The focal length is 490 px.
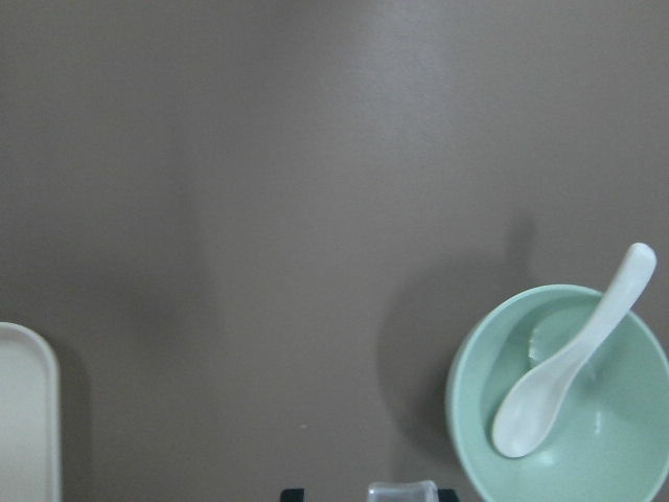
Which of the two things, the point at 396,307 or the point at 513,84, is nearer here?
the point at 396,307

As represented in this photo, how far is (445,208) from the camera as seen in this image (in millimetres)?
341

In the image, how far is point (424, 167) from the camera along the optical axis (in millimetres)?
344

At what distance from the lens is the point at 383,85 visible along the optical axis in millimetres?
351

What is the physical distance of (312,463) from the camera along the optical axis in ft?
0.980

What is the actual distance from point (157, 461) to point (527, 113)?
1.134 ft

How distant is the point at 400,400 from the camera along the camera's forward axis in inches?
12.31

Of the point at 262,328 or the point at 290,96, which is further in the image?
the point at 290,96

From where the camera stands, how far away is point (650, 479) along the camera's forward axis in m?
0.276

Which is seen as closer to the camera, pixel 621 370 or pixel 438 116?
pixel 621 370

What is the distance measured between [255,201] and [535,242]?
0.650 ft

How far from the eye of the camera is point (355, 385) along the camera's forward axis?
1.020ft

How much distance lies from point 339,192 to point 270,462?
0.583 ft

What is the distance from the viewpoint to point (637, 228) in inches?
14.08

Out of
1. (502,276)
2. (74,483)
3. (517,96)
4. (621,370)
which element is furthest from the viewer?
(517,96)

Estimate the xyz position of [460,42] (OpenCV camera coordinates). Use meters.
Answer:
(0.095, -0.159, 0.366)

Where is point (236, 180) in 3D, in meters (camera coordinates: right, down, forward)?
(-0.066, -0.049, 0.325)

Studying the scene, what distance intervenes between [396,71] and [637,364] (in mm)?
251

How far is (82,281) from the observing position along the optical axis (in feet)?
0.986

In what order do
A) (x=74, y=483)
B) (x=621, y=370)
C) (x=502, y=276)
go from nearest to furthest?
(x=74, y=483) < (x=621, y=370) < (x=502, y=276)

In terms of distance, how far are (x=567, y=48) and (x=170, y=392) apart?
38.2cm

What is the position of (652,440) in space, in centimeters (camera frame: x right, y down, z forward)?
(18.6, 11.0, 28.3)

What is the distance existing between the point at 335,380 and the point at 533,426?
129 millimetres
